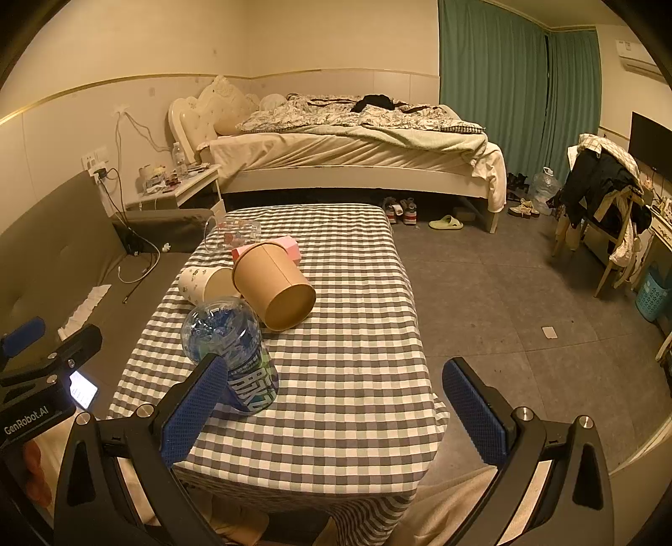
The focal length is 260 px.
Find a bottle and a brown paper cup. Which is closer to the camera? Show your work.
Bottle: at (178, 154), depth ≈ 104.3 cm
Brown paper cup: at (274, 287), depth ≈ 28.5 cm
Comparison: 28.5 < 104.3
Closer to the camera: brown paper cup
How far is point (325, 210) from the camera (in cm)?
59.3
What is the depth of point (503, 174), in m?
1.28
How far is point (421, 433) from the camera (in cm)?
21.4
